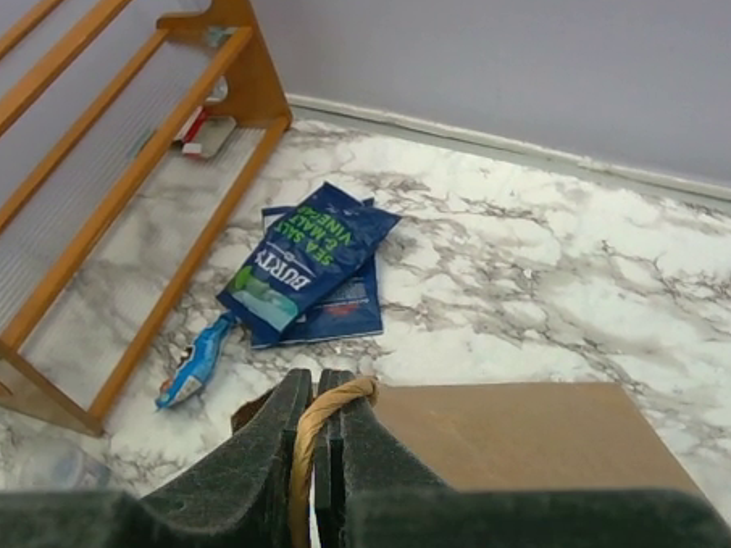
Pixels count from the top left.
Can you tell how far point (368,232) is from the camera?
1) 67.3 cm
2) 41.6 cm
1) 67.3 cm
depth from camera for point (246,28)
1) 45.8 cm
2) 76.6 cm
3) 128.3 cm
2) 76.6 cm
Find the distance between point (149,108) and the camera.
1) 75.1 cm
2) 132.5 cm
1) 75.1 cm
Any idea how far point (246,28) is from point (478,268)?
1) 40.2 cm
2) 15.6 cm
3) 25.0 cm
1) 40.2 cm
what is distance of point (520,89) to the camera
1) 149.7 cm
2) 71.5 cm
2) 71.5 cm
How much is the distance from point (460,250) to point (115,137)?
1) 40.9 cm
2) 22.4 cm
1) 40.9 cm
